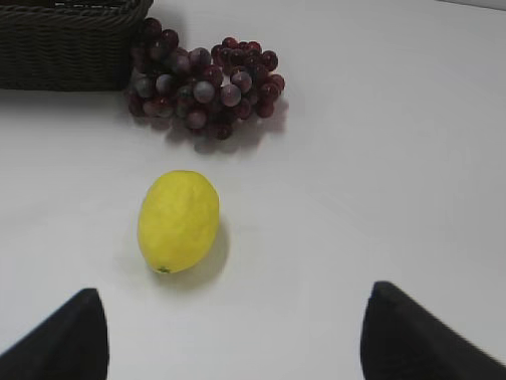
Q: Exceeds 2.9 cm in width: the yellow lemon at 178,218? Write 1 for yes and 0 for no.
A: 1
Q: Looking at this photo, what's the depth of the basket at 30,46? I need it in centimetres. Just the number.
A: 42.0
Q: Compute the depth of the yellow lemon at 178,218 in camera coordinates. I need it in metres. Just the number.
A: 0.334
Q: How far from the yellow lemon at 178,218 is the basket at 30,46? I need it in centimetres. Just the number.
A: 21.7
